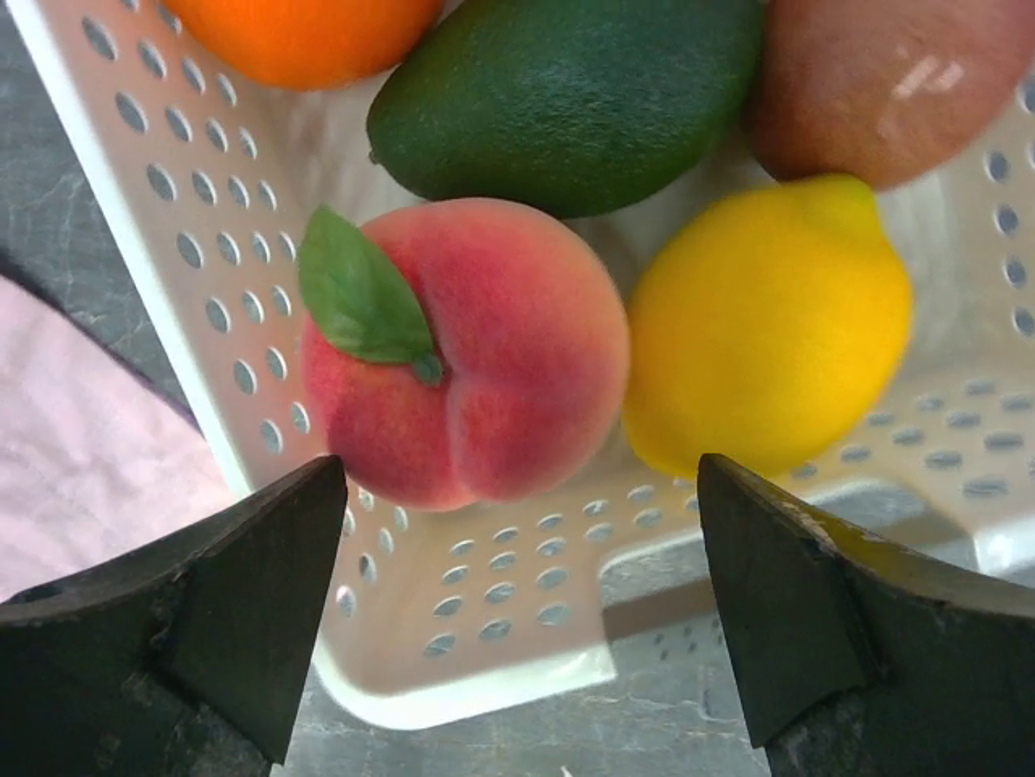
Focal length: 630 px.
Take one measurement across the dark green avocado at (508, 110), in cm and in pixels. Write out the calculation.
Real size ~ 8.9 cm
Endpoints: (369, 110), (739, 110)
Size in the image = 739 - 369 = 370 px
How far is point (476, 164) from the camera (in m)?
0.14
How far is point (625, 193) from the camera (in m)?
0.15
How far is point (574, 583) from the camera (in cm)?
15.7
